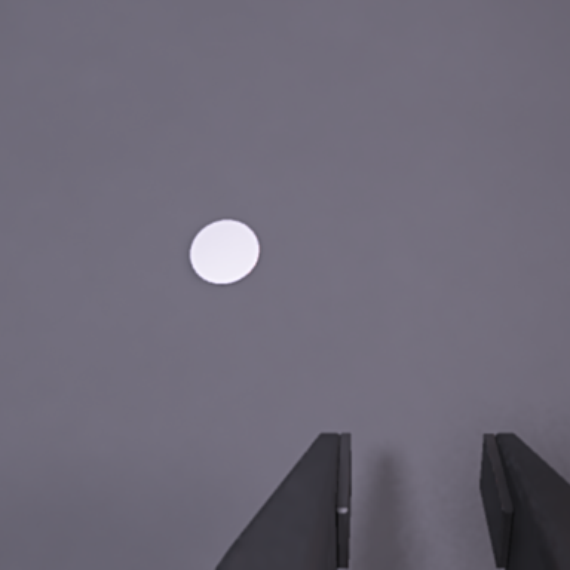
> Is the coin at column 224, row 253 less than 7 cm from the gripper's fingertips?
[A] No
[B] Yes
[A] No
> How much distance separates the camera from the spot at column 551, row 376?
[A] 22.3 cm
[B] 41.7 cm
[A] 22.3 cm
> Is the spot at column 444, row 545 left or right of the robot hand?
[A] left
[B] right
[B] right
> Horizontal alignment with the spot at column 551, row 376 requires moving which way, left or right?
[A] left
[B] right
[B] right
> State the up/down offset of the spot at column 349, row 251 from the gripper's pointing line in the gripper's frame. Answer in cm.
Up by 0.6 cm.
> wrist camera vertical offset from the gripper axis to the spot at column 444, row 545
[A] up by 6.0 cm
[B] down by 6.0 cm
[B] down by 6.0 cm
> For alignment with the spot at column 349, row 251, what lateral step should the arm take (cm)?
Left by 1.7 cm.
